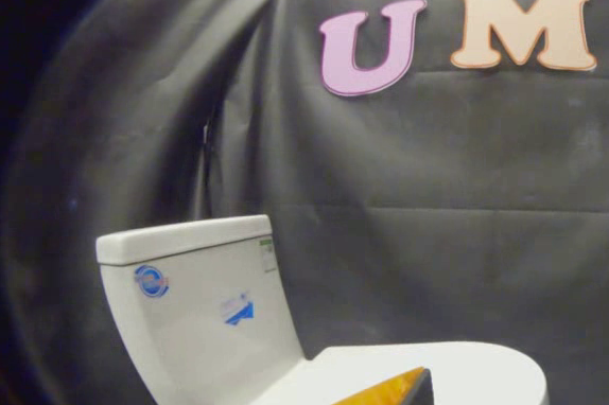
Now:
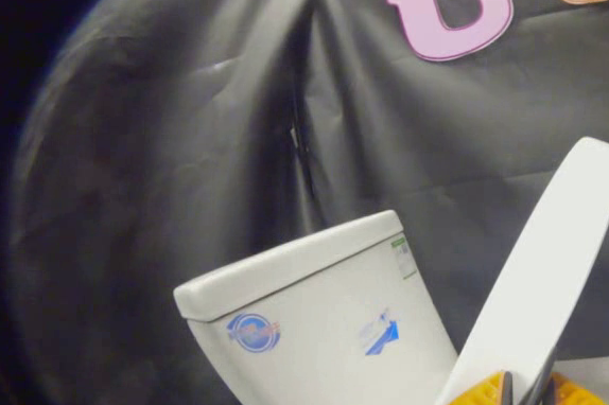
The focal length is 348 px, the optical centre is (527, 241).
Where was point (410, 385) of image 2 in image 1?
[251, 359]
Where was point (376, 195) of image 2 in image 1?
[257, 200]
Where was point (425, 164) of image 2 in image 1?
[303, 183]
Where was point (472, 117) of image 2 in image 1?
[350, 149]
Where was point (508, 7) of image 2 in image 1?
[407, 60]
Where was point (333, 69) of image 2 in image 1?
[255, 80]
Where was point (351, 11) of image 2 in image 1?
[289, 28]
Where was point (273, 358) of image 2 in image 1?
[160, 305]
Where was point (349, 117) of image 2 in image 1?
[254, 127]
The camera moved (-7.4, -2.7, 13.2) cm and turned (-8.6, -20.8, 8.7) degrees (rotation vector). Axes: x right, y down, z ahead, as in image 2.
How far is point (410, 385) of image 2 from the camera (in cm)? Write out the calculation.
Same point in image 1: (251, 359)
Lens distortion: too large to triangulate
Estimated depth ~ 41.2 cm
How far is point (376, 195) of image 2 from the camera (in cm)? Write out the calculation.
Same point in image 1: (257, 200)
Lens distortion: too large to triangulate
Estimated depth ~ 79.5 cm
